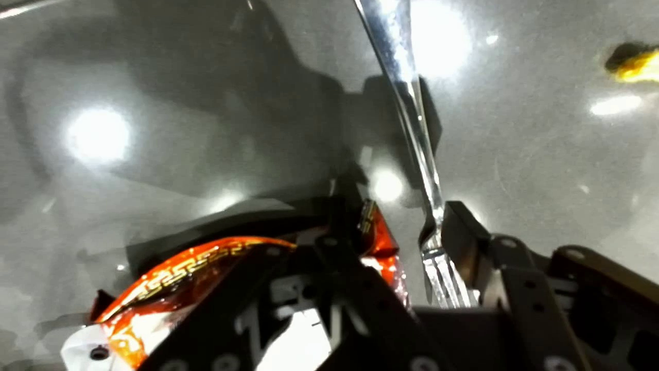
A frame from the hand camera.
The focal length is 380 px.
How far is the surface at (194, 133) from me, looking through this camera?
Approximately 159 millimetres.
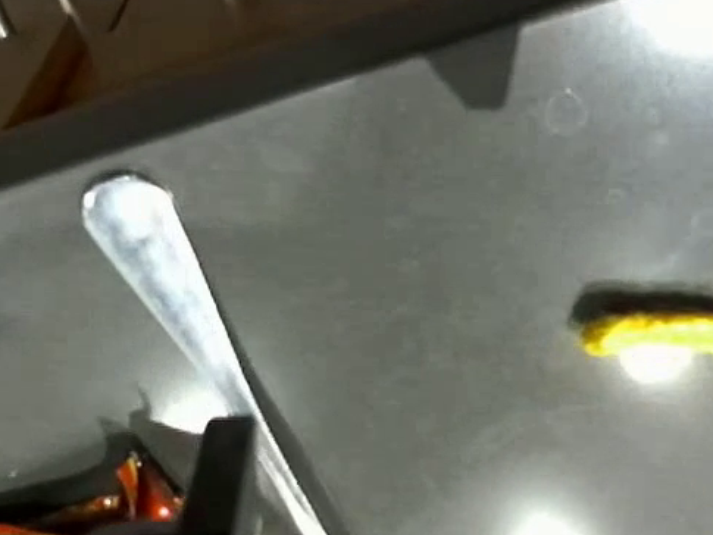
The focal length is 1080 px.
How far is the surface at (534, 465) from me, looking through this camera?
Approximately 293 millimetres.
